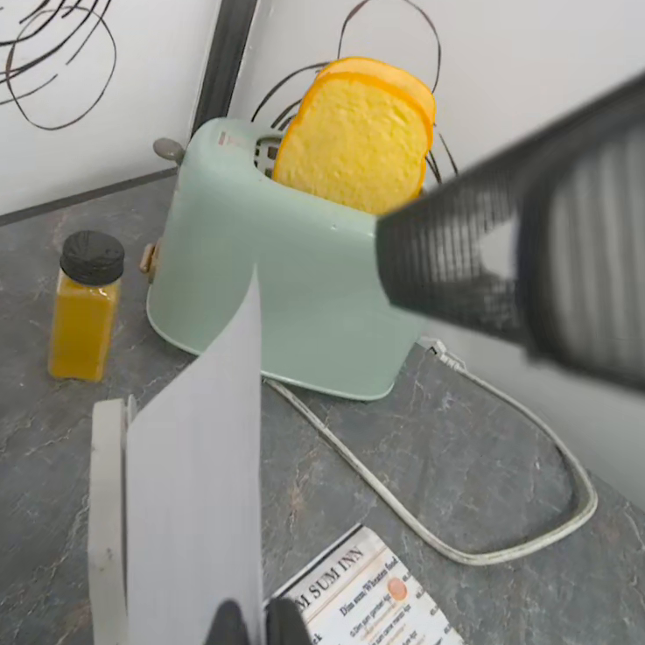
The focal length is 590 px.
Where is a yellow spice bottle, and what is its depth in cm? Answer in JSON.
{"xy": [94, 255], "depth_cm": 40.1}
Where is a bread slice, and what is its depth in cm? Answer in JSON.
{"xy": [356, 145], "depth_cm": 42.3}
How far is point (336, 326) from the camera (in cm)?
46.1
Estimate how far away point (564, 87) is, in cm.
52.8
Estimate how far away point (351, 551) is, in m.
0.409
